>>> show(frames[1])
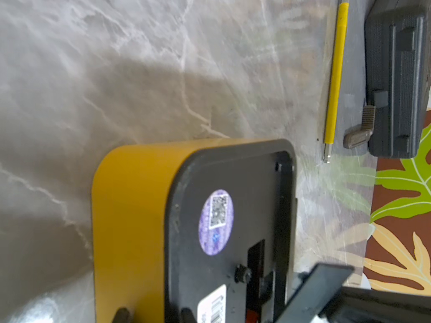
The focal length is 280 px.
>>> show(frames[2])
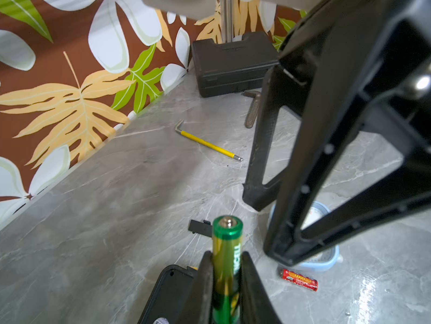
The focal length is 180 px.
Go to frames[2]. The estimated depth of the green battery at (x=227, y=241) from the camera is 2.9 inches.
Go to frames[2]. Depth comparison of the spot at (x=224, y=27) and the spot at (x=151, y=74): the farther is the spot at (x=224, y=27).
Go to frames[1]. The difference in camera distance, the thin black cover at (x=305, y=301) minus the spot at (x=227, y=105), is -1.7 inches.
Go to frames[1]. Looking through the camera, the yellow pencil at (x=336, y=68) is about 13.5 inches away.
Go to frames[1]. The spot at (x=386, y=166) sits 28.6 inches from the camera.
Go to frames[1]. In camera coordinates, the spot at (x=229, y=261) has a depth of 4.7 inches.
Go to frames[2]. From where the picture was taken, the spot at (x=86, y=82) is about 15.6 inches away.
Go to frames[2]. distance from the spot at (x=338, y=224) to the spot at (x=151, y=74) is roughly 21.8 inches
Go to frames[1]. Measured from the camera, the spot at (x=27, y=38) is 3.0 inches away.
